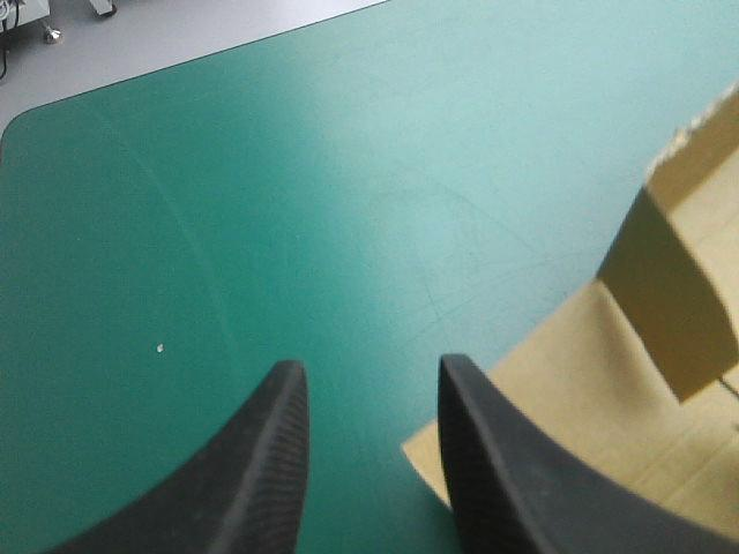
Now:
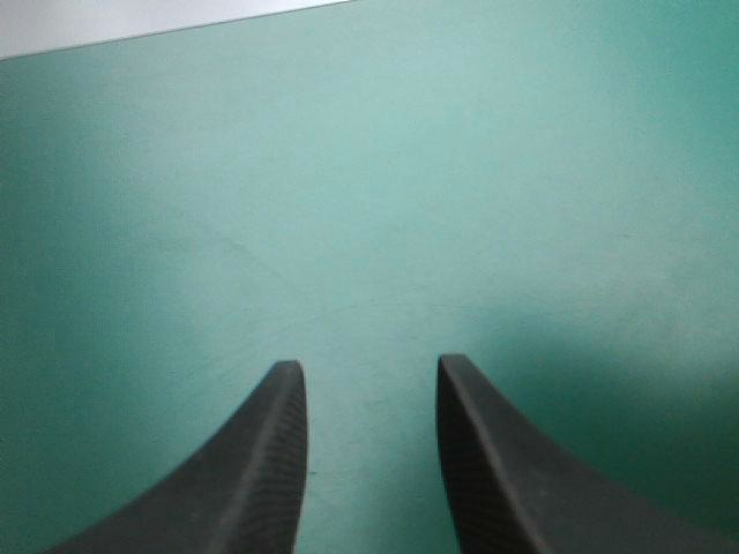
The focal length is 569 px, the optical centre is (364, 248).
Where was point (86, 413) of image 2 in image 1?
[331, 339]
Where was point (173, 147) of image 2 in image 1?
[394, 105]
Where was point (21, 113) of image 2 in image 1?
[268, 86]
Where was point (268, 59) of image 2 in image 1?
[482, 11]
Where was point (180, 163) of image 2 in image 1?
[401, 120]
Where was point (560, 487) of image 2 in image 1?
on the gripper
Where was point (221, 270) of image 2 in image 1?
[441, 217]
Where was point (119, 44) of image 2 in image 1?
[344, 16]
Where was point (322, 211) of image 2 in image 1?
[541, 158]
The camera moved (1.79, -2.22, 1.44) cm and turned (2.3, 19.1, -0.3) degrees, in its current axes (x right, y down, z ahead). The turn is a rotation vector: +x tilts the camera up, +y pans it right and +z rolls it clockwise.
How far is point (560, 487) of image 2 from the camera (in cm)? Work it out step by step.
Same point in image 1: it moves with the camera, so can't triangulate
Depth ≈ 7.0 cm
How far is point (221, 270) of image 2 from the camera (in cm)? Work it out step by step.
Same point in image 1: (441, 217)
Lens distortion: small
With the camera's turn undone = (441, 217) rotated by (-2.3, -19.1, 0.3) degrees = (249, 240)
Shift in y = 240 − 270 = -30 px
Pixels from centre = 240 − 248 = -8 px
Depth = (focal length × move down − pixels from centre × move ahead) ÷ shift = (569 × (-2.22) − (-8) × 1.44) ÷ (-30) = (-1263.18 − (-11.52)) ÷ (-30) = -1251.66 ÷ (-30) = 41.7 cm
